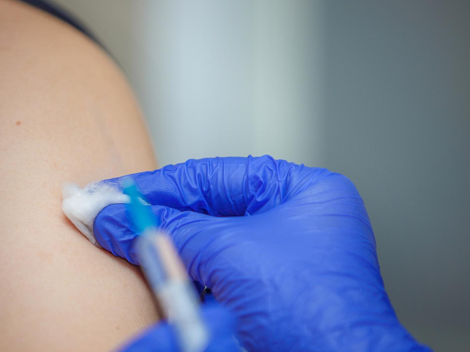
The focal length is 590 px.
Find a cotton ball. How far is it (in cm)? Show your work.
Location: (89, 204)
Endpoints: (67, 217), (116, 188)
Apparent size = sqrt((116 - 67)^2 + (217 - 188)^2) = 57 px
Real size: about 2.6 cm
Depth = focal length * real size / apparent size = 590 * 2.6 / 57 = 26.9 cm
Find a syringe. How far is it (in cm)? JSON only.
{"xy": [168, 280], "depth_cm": 19.6}
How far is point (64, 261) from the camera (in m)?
0.261
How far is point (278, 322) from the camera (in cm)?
24.3
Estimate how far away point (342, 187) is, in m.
0.290
